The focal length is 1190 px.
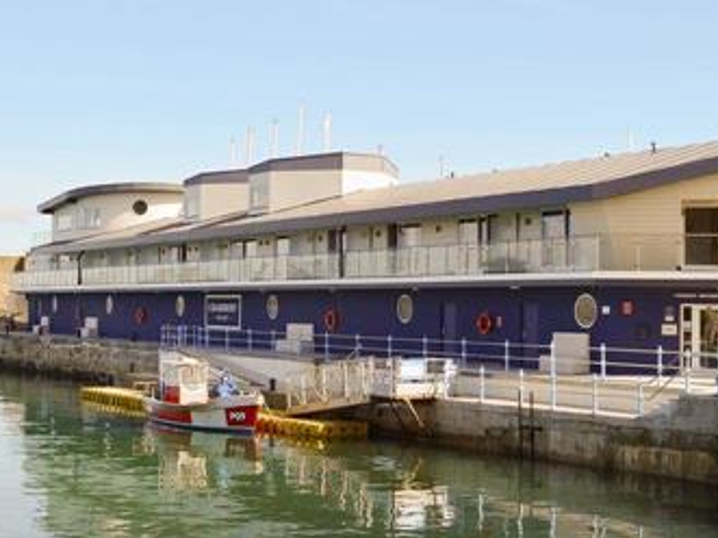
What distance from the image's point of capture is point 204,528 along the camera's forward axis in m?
24.7

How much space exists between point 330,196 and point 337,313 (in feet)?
41.3

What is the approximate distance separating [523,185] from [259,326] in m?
14.5

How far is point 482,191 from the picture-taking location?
143ft

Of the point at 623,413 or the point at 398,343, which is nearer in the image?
the point at 623,413

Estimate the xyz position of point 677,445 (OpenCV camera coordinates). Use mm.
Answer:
(7541, 4192, 28801)

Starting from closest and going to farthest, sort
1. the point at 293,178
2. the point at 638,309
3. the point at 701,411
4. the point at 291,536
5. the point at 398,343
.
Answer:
the point at 291,536
the point at 701,411
the point at 638,309
the point at 398,343
the point at 293,178

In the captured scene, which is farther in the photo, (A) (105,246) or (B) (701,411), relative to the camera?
(A) (105,246)

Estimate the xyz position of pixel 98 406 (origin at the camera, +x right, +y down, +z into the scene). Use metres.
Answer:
(-10.89, 5.77, 49.39)

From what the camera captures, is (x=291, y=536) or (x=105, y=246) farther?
(x=105, y=246)

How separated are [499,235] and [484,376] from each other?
608cm

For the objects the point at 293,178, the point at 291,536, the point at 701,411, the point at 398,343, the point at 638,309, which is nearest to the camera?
the point at 291,536

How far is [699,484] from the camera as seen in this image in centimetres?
2824

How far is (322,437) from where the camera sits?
37.3 metres

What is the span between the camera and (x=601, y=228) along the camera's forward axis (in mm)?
35956

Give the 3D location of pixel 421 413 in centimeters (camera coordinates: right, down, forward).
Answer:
(186, 430, 3571)

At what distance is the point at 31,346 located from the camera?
69301mm

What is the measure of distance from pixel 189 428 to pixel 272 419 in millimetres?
2833

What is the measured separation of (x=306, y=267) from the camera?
1873 inches

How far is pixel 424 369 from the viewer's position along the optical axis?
36.2m

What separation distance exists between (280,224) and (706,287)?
1962cm

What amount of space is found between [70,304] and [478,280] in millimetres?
39785

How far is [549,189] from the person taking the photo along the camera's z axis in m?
37.0
